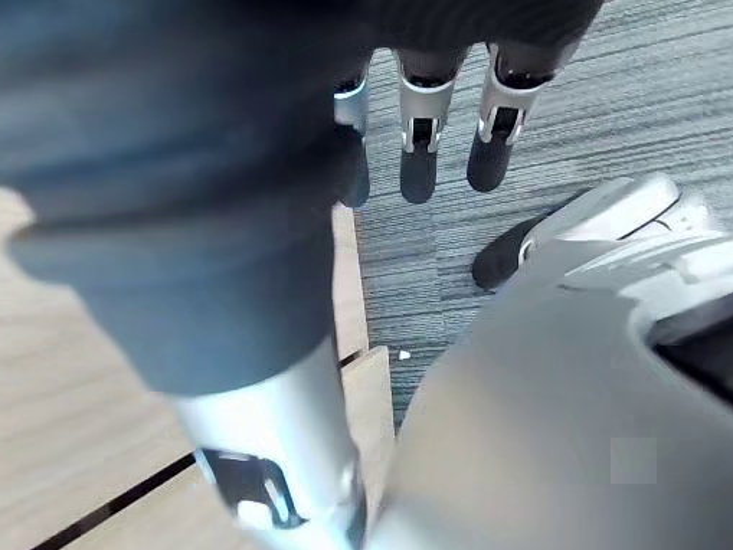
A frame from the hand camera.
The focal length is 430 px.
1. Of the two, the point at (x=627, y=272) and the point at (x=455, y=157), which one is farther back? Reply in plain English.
The point at (x=455, y=157), I'd say.
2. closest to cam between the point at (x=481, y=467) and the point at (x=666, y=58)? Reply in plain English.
I'd say the point at (x=481, y=467).
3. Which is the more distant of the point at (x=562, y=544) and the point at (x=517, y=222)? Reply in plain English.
That would be the point at (x=517, y=222).
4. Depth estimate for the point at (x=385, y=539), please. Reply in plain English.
Somewhere near 3.0 inches.
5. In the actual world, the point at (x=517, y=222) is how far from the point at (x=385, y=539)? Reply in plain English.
Around 21.1 inches, point to point.
